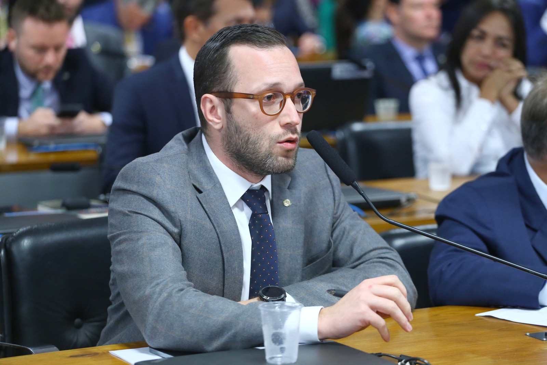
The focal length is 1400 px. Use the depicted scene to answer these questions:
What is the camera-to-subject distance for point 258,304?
2.54 meters

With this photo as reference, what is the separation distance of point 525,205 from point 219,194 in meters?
0.91

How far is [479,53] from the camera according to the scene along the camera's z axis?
6.51 m

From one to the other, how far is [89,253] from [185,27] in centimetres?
287

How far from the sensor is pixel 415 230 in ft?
9.22

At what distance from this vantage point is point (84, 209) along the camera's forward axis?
463 cm

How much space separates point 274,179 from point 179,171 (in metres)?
0.38

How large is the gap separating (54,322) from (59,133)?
417cm

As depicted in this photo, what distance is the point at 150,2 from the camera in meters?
12.8

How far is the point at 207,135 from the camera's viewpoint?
3.36m

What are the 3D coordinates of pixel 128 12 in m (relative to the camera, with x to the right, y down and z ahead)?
(-1.31, -1.53, 12.64)

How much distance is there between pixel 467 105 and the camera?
6.69 m

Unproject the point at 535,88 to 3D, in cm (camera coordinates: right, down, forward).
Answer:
(68, -24, 363)

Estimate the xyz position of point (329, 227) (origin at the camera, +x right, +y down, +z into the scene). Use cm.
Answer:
(14, 11, 346)

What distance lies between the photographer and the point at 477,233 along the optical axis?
3.53 metres

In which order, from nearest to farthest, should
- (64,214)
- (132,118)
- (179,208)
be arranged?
(179,208), (64,214), (132,118)

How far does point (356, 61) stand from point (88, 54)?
3108 millimetres

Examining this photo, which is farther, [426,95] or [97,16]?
[97,16]

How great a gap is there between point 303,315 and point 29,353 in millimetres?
634

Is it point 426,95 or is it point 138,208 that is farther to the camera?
point 426,95

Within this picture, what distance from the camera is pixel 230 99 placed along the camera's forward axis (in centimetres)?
317

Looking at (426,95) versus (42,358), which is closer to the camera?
(42,358)

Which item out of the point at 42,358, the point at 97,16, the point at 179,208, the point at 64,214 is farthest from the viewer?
the point at 97,16
